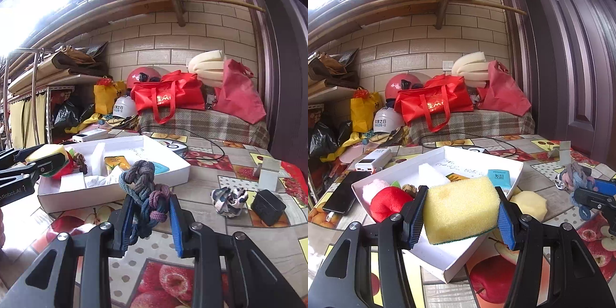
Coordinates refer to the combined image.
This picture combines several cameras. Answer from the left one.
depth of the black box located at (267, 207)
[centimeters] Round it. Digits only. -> 18
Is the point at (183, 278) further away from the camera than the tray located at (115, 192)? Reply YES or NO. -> NO
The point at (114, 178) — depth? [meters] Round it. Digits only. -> 0.25
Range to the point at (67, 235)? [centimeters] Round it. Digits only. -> 6
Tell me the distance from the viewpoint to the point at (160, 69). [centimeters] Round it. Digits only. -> 87
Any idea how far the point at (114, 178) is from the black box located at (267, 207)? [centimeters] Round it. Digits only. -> 28
